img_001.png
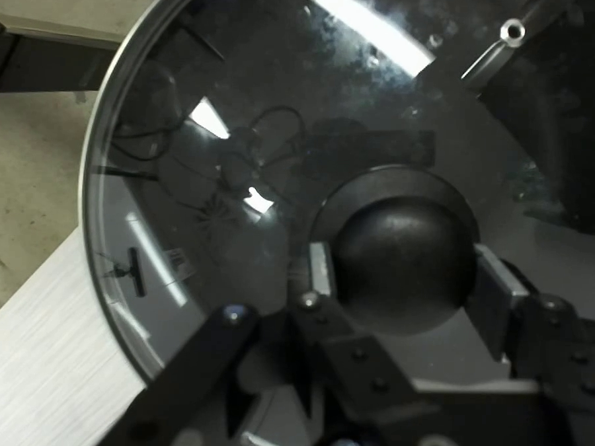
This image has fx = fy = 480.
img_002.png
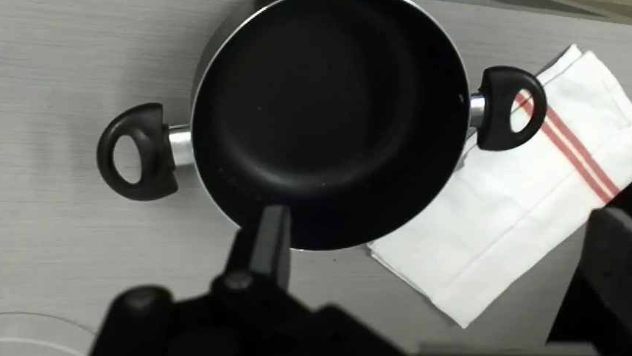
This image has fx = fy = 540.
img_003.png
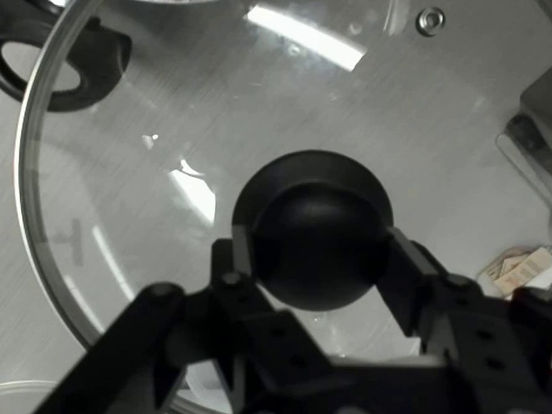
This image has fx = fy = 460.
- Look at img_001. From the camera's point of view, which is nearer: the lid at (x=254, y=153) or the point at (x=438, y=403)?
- The point at (x=438, y=403)
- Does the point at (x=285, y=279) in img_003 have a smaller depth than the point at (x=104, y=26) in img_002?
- Yes
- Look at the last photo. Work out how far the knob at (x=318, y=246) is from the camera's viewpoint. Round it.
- 15 cm
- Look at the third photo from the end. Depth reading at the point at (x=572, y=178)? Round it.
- 19 cm
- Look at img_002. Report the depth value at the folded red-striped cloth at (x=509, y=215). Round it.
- 64 cm
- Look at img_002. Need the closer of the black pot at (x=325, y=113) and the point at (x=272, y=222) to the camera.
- The point at (x=272, y=222)
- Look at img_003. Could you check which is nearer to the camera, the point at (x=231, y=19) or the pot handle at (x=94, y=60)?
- The pot handle at (x=94, y=60)
